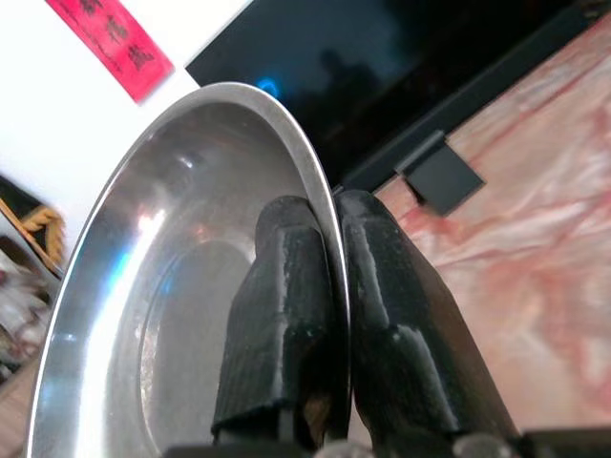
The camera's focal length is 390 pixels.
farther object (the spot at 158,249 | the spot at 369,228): spot at 158,249
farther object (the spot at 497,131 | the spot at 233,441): spot at 497,131
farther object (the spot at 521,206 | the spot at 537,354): spot at 521,206
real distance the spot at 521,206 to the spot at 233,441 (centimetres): 38.8
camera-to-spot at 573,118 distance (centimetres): 42.4
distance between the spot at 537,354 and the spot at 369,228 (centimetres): 23.6
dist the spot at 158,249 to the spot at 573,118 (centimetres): 45.3
